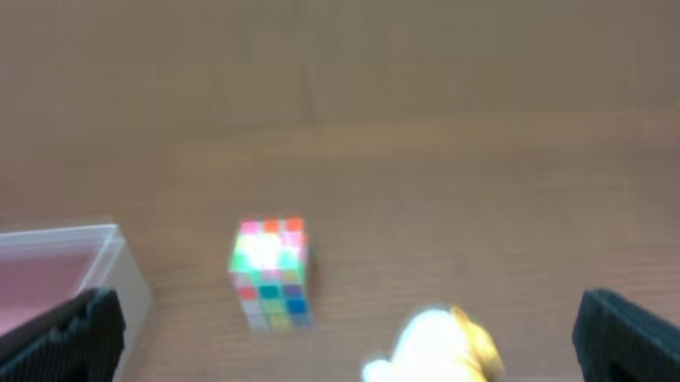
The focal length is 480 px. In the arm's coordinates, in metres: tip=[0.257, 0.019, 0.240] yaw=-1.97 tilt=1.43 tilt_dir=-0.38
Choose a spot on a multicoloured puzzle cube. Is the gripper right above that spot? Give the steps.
Multicoloured puzzle cube: pixel (272, 249)
Spot straight below the gripper: below the picture
Error right in the picture ≈ -0.081 m
Error up in the picture ≈ 0.218 m
Picture right, in the arm's axes = (cos(yaw), sin(yaw)) = (cos(-1.97), sin(-1.97)) = (-0.389, -0.921)
Picture up, in the arm's axes = (-sin(yaw), cos(yaw)) = (0.921, -0.389)
Move = error right × picture right + error up × picture up = -0.081 × (-0.389, -0.921) + 0.218 × (0.921, -0.389) = (0.232, -0.010) m
Goal = tip + move = (0.257, 0.019) + (0.232, -0.010) = (0.489, 0.009) m
Distance to move = √(0.232² + (-0.010)²) = 0.232 m
Lined up (within 0.02 m)? 0.232 ≥ 0.02, so no
